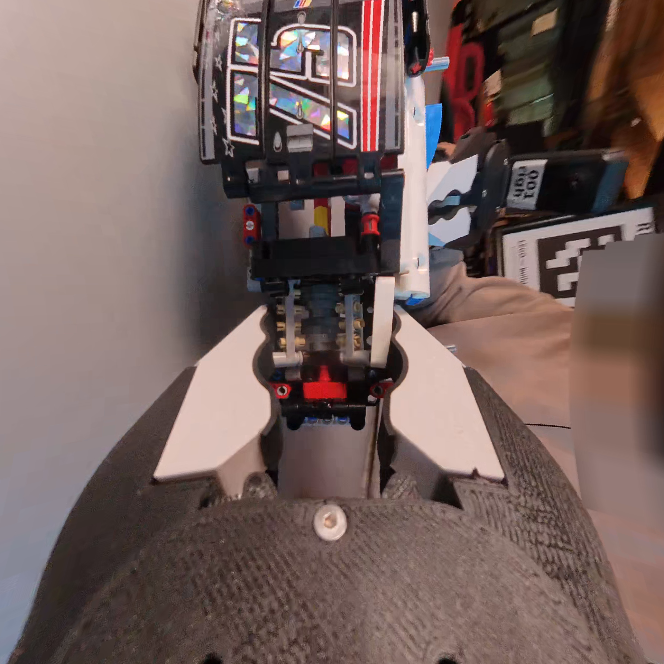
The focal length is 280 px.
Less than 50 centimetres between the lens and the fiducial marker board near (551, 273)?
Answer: No
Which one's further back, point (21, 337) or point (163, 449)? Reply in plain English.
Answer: Measured from the camera, the farther of point (21, 337) and point (163, 449) is point (21, 337).
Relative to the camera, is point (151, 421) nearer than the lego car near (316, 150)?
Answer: Yes
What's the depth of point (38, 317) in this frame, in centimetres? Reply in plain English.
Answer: The image puts point (38, 317) at a depth of 9.9 centimetres.
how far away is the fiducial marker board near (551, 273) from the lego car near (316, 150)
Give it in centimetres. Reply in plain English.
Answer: The straight-line distance between the lego car near (316, 150) and the fiducial marker board near (551, 273) is 77.6 centimetres.
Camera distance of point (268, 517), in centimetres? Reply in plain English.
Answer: Judging by eye, point (268, 517) is 5.1 centimetres from the camera.
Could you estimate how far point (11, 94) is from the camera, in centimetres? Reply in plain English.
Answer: The distance from the camera to point (11, 94) is 9.6 centimetres.
